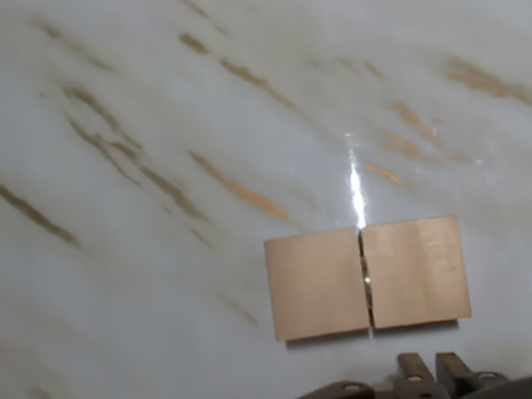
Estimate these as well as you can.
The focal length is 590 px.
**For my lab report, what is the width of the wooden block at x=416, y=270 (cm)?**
4.4

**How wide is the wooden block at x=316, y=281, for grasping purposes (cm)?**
4.5

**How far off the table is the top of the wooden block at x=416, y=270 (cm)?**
4.8

